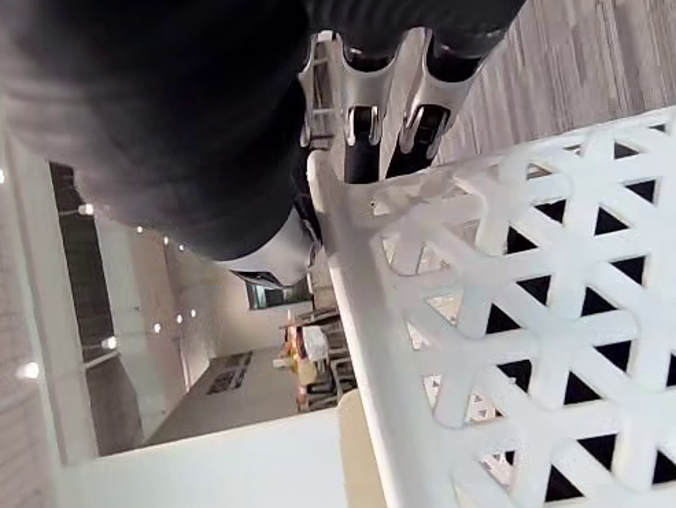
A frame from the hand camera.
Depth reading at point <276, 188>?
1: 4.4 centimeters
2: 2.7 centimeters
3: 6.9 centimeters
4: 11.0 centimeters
3: 6.9 centimeters
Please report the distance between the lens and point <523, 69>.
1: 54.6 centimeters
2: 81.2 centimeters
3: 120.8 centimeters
3: 120.8 centimeters
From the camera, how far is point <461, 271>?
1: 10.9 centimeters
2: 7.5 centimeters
1: 10.9 centimeters
